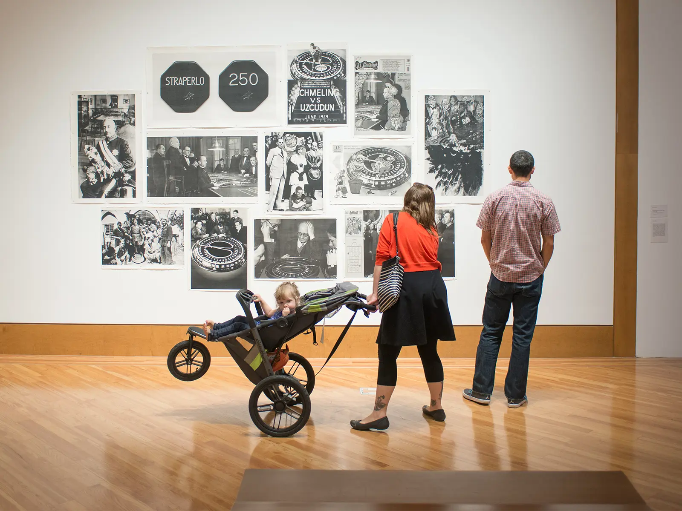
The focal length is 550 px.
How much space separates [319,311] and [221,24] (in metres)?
3.48

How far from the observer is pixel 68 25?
18.3ft

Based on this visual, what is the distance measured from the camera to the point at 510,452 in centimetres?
322

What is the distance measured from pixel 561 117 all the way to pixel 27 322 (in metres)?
5.79

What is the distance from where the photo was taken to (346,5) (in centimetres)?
546

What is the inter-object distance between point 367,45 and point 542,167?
2115 millimetres

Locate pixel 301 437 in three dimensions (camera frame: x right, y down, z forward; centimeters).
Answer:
(-25, 115, 349)

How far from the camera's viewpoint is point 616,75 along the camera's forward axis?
18.0ft

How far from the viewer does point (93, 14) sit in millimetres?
5566

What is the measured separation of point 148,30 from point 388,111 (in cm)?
253

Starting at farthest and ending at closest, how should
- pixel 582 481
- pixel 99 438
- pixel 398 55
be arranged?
pixel 398 55 → pixel 99 438 → pixel 582 481

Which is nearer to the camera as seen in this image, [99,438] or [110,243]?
[99,438]

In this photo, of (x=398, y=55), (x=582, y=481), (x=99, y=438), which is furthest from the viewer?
(x=398, y=55)

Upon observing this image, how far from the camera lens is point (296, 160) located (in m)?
5.50

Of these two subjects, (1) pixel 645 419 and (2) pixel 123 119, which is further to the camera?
(2) pixel 123 119

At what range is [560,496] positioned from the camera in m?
2.65

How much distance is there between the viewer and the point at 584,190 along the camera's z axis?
5516 mm

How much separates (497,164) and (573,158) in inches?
29.6

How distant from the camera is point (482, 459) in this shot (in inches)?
123

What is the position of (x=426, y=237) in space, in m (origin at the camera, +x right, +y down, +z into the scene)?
(0.55, -0.11, 3.54)

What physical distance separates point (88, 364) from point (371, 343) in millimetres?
2750

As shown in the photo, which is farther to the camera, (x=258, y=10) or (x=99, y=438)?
(x=258, y=10)

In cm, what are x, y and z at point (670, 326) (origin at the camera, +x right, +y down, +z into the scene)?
(331, 72, 555)
